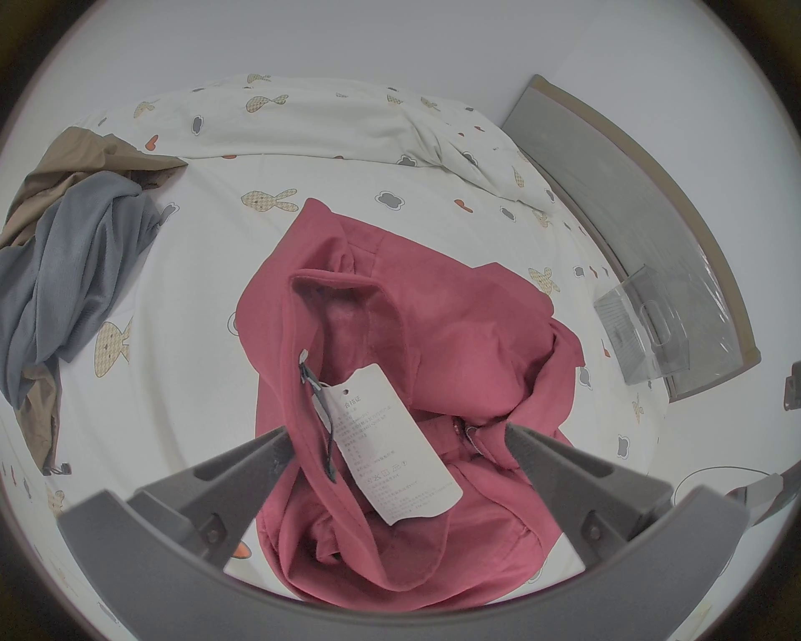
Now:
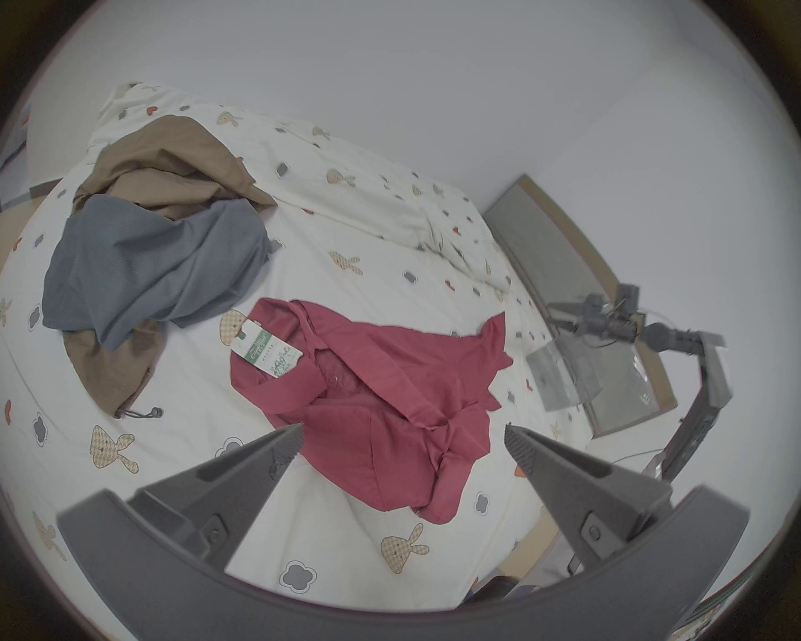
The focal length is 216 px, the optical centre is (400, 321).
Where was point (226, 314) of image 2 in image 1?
[101, 330]
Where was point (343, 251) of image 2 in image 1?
[270, 186]
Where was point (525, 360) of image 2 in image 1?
[594, 308]
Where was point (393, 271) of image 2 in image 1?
[359, 196]
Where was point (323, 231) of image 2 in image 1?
[243, 171]
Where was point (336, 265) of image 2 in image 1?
[251, 208]
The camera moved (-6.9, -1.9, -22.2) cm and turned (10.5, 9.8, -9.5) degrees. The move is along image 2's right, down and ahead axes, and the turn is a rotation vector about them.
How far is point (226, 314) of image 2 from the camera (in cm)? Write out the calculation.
Same point in image 1: (101, 330)
Lens distortion: too large to triangulate
Estimated depth ≈ 27.1 cm
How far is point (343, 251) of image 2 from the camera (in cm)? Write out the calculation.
Same point in image 1: (270, 186)
Lens distortion: too large to triangulate
Estimated depth ≈ 47.6 cm
